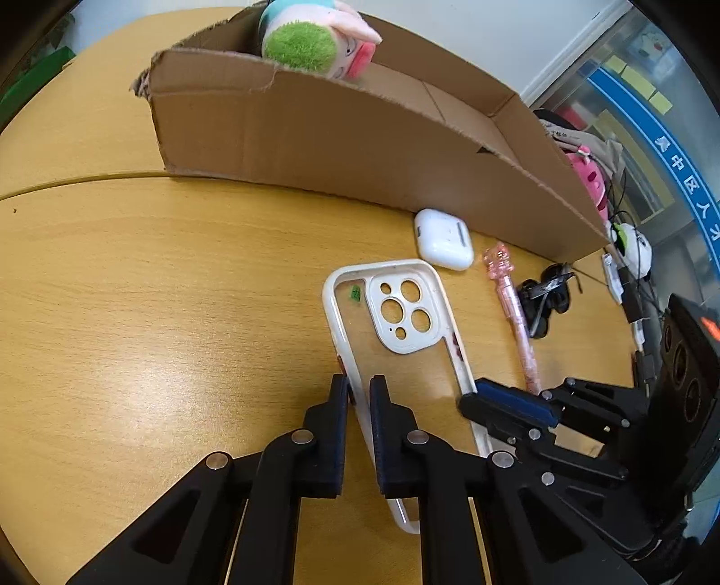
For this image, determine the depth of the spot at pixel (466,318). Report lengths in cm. Roughly 18.0 cm
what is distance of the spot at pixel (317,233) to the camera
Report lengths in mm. Roughly 158 mm
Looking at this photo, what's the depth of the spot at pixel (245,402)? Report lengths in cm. Roughly 11.4 cm
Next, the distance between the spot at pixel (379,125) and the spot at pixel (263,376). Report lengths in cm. Roughly 12.9 cm
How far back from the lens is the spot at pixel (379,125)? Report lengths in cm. Roughly 10.7 cm
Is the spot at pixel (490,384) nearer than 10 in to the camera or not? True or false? True
